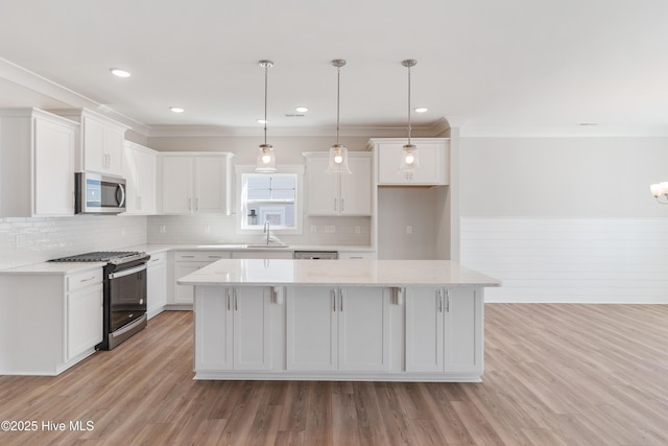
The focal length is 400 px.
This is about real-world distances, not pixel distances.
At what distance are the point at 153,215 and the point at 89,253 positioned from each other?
1612 mm

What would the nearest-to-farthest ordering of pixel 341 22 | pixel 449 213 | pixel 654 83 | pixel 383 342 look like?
pixel 341 22, pixel 383 342, pixel 654 83, pixel 449 213

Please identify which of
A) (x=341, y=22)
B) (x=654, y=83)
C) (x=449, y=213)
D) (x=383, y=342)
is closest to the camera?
(x=341, y=22)

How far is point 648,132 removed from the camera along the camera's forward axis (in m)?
6.07

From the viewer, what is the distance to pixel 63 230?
4.21m

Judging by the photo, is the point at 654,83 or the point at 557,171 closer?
the point at 654,83

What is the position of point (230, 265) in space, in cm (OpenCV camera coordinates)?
(-93, 39, 362)

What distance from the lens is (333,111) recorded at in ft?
16.3

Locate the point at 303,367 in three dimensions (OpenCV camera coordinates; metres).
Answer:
(-0.24, 1.14, 3.19)

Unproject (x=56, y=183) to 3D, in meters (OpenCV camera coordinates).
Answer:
(-2.52, -0.36, 3.66)

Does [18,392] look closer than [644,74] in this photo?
Yes

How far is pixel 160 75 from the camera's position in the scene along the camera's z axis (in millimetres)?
3748

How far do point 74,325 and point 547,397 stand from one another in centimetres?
392

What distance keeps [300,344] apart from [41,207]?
253 centimetres

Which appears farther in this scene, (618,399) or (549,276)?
(549,276)

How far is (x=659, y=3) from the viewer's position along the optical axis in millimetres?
2438

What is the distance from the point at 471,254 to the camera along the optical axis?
6195 millimetres

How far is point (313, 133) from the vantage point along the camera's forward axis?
19.8 ft

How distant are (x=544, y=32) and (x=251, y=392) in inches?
133

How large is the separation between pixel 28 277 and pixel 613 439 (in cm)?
446

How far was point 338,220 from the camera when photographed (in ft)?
19.8

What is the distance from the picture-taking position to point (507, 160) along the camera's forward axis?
6.14 meters

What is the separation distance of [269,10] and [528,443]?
10.1 feet
